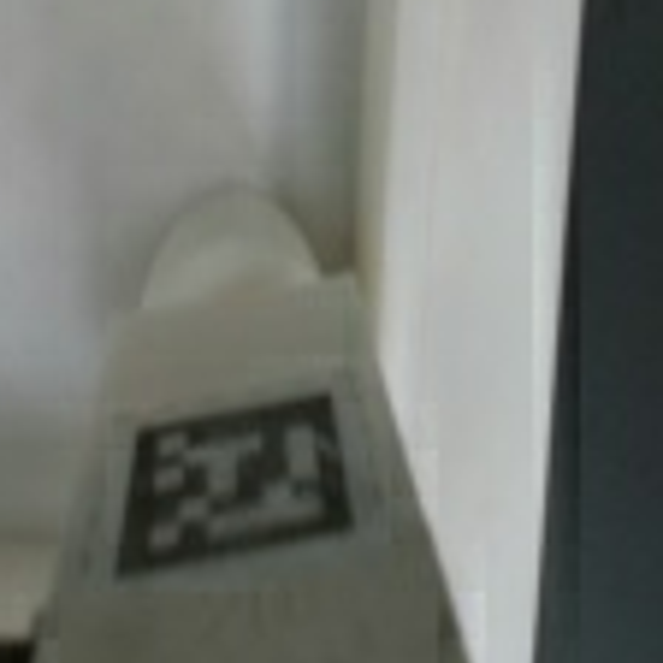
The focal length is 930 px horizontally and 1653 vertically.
The z-distance from the camera to pixel (352, 411) is 0.093 m.
Of pixel (571, 227) and pixel (417, 446), the one with the larger depth is pixel (571, 227).
The scene depth at pixel (127, 139) is 0.146 m.
From where the picture was taken, pixel (168, 156) is about 0.147 m away.
